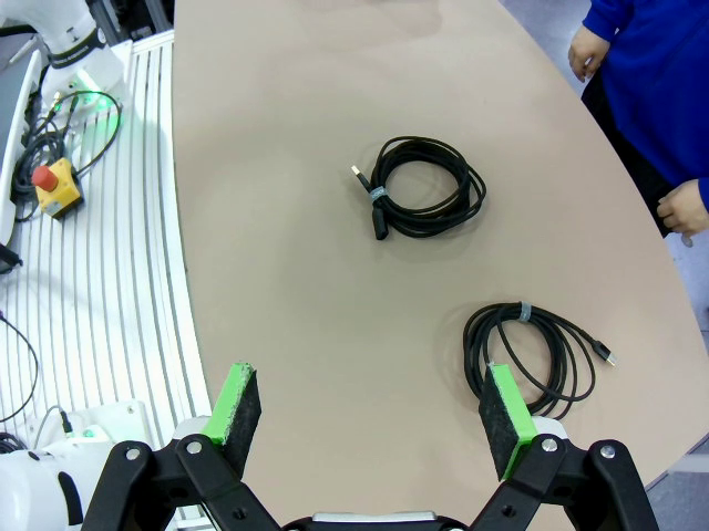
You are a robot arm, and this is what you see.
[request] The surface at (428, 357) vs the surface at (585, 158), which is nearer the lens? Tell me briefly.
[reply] The surface at (428, 357) is closest.
